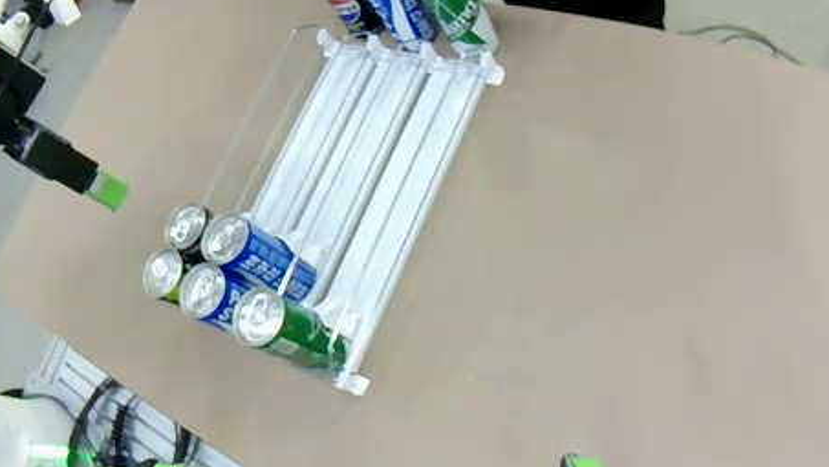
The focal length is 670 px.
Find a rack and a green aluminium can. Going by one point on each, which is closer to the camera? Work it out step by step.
Rack: pixel (350, 184), depth: about 73.1 cm
Green aluminium can: pixel (273, 323), depth: about 54.7 cm
Compare the depths: 54.7 < 73.1
Closer to the camera: green aluminium can
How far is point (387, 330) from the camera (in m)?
0.66
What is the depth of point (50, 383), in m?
1.03
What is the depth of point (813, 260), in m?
0.52
